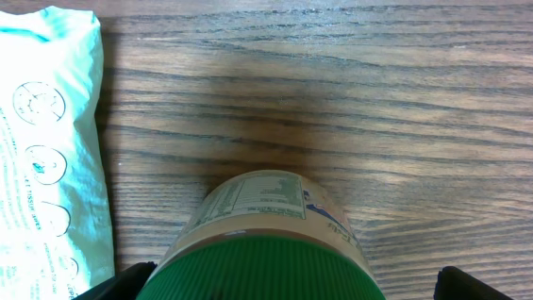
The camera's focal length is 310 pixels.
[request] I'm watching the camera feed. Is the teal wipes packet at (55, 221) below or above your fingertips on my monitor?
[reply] above
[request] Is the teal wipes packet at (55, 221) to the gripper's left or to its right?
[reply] left
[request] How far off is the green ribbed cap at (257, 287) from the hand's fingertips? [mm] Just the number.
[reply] 44
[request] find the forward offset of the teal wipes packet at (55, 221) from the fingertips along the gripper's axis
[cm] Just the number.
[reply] 1.2
